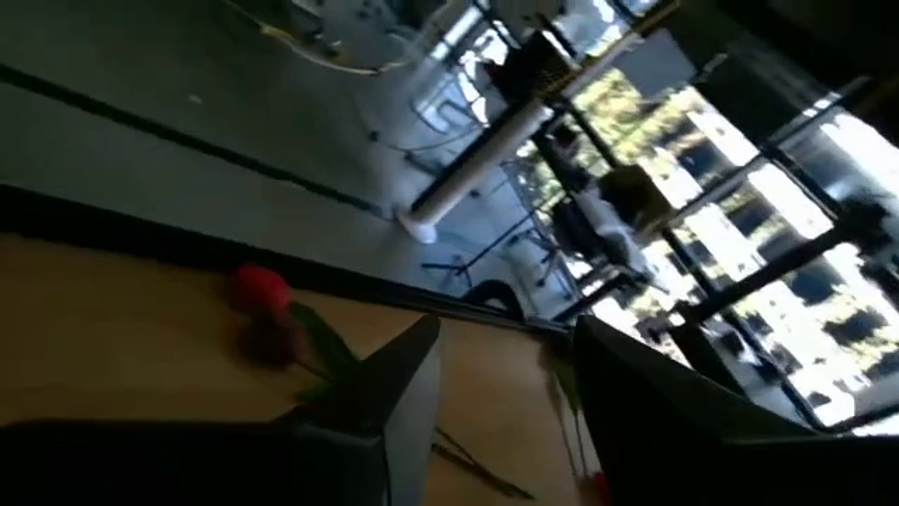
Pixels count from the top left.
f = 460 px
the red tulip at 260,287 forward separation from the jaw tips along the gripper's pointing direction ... 0.217 m
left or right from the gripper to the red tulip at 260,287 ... left
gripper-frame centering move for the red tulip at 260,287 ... 0.157 m to the left; 0.083 m down
